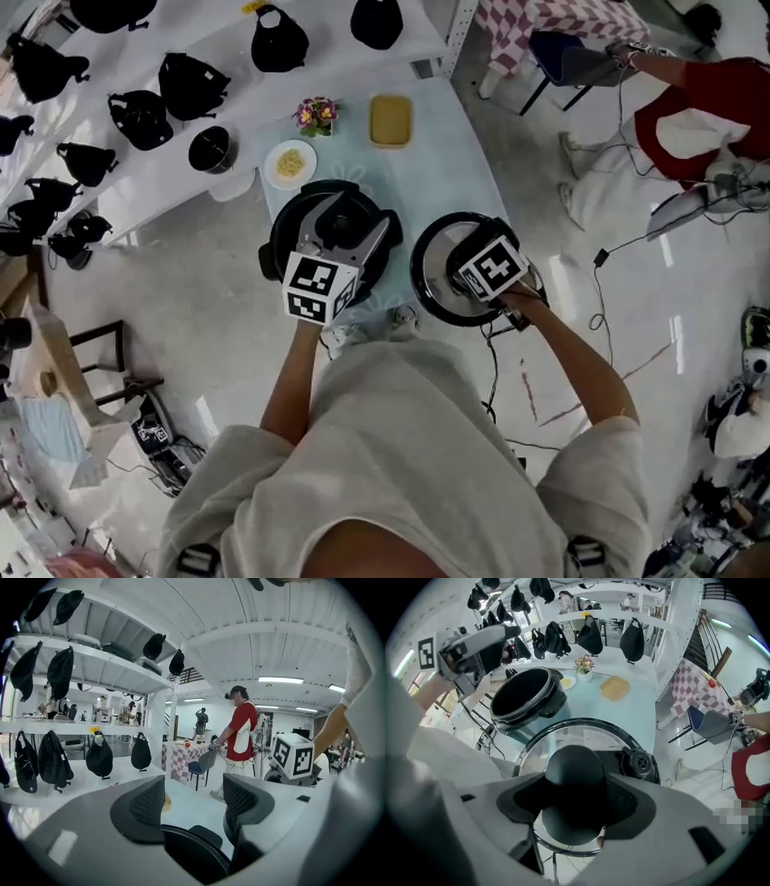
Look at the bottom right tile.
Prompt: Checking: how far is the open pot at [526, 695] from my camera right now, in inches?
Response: 13.0 inches

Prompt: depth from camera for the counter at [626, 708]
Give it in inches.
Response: 15.5 inches

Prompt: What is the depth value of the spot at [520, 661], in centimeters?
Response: 85.8 centimeters

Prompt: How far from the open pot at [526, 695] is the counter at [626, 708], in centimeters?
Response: 44.7 centimeters

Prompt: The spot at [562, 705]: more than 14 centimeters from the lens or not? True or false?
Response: true

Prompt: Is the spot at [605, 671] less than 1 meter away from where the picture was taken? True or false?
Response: true

